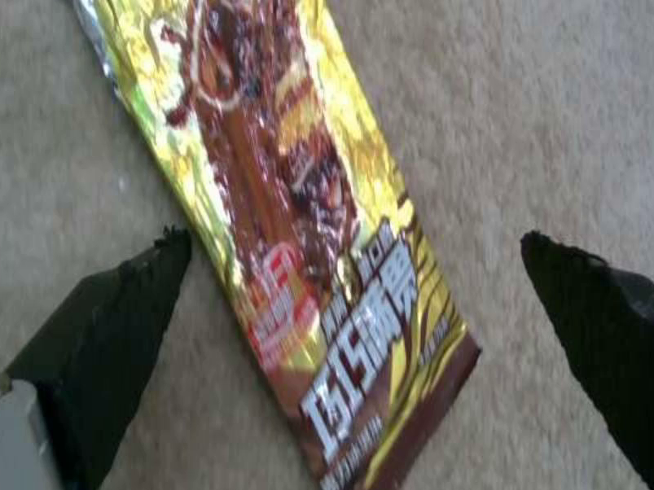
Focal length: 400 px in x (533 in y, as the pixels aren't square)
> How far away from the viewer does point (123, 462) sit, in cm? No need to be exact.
approx. 10 cm
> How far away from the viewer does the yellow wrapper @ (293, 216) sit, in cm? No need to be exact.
approx. 12 cm
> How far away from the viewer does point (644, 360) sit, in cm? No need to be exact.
approx. 8 cm
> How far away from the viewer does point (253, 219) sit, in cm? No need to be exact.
approx. 12 cm
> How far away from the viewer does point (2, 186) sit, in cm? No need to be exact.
approx. 9 cm
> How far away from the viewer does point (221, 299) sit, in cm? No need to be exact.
approx. 11 cm
